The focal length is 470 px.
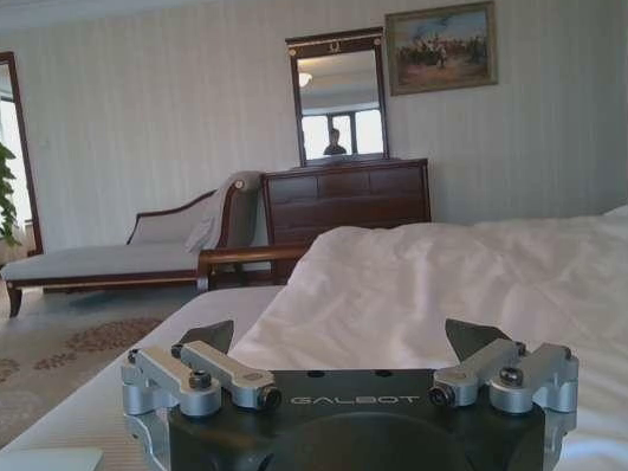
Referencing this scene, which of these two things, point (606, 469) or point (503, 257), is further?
point (503, 257)

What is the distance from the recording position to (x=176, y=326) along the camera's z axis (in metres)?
1.360

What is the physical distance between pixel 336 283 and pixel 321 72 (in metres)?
2.991

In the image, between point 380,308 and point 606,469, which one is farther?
point 380,308

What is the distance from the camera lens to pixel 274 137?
12.223ft

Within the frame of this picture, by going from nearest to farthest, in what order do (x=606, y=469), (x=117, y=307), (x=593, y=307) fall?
(x=606, y=469) < (x=593, y=307) < (x=117, y=307)

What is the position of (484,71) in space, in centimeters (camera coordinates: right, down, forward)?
(129.0, -124.2, 347.5)

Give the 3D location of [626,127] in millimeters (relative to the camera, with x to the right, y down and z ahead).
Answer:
(2327, -808, 3413)

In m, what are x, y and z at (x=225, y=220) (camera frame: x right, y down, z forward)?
(-0.590, -0.100, 3.107)

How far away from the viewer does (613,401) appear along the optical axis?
43.6cm

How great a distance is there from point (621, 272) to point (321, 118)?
9.868 ft

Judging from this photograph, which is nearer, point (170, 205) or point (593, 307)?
point (593, 307)

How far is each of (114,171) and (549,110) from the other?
3516 millimetres

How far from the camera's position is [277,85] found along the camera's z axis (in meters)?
3.666

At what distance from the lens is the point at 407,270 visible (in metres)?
1.034

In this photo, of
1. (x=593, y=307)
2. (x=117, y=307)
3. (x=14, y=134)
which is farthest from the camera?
(x=14, y=134)

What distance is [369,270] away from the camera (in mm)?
1058

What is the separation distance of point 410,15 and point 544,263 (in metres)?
3.036

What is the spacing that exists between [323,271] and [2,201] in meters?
5.254

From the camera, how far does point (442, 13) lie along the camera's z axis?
3.446 metres

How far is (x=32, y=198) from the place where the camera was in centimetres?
403.2

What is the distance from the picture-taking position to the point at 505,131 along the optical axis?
3.524m

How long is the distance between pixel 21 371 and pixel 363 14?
10.605 ft
